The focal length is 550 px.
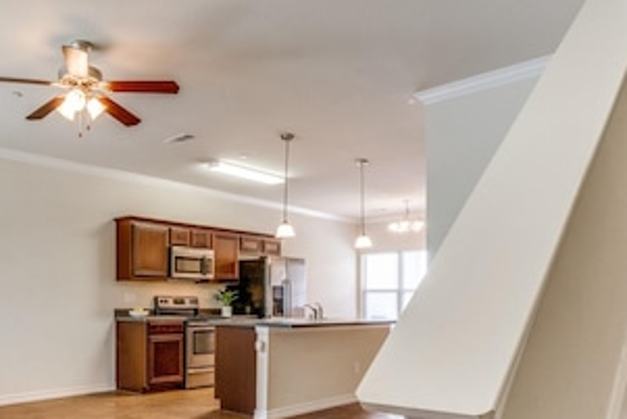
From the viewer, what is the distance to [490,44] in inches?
154

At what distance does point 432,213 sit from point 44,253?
3941mm

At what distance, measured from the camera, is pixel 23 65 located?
3489 millimetres

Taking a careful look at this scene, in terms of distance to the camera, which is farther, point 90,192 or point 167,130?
point 90,192

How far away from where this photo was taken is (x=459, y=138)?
179 inches

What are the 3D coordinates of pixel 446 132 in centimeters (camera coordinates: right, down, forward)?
(91, -52, 459)

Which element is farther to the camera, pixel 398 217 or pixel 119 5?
pixel 398 217

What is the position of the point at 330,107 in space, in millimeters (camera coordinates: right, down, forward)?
(73, -779, 4770)

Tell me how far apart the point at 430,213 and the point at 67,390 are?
4.14 metres

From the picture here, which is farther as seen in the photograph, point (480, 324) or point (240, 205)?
point (240, 205)

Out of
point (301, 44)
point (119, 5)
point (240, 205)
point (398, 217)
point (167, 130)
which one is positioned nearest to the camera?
point (119, 5)

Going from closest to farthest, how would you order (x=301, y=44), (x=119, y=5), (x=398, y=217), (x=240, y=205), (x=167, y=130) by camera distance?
(x=119, y=5) → (x=301, y=44) → (x=167, y=130) → (x=240, y=205) → (x=398, y=217)

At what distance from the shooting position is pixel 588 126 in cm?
124

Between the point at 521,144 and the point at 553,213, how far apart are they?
0.85ft

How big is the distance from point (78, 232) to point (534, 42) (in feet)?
15.1

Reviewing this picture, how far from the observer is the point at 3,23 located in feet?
9.82

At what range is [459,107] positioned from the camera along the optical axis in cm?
456

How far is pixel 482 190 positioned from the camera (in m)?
1.12

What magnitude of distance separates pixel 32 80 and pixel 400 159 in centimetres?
415

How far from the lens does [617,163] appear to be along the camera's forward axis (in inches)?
58.0

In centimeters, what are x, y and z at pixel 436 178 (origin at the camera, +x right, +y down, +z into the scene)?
(84, -19, 452)

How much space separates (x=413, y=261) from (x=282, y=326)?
6141 mm

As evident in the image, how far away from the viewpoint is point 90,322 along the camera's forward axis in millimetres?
5944
